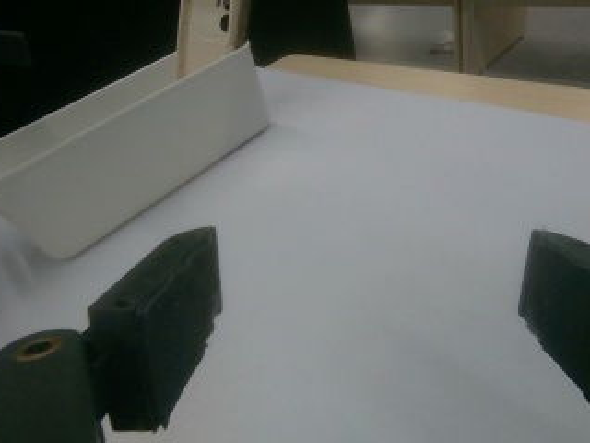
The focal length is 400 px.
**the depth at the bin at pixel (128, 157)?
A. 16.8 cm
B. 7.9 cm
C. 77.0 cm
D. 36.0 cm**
D.

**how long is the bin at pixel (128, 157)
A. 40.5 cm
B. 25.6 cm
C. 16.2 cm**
B.

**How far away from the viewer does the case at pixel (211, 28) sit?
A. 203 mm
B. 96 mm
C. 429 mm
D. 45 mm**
C.

